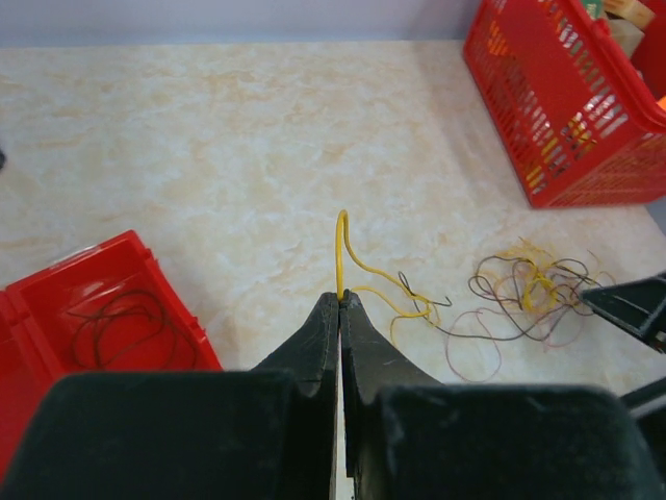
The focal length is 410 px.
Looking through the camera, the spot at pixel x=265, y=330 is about 476 millimetres away.
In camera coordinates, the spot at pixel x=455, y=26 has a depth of 811 millimetres.
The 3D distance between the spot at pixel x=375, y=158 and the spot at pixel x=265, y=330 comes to 318 millimetres.
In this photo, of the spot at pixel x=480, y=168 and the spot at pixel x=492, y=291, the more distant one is the spot at pixel x=480, y=168.
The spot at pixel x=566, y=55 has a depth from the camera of 542 millimetres.
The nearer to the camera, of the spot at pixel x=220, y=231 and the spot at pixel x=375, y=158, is the spot at pixel x=220, y=231.
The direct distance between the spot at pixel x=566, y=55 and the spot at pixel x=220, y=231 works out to 518 millimetres.
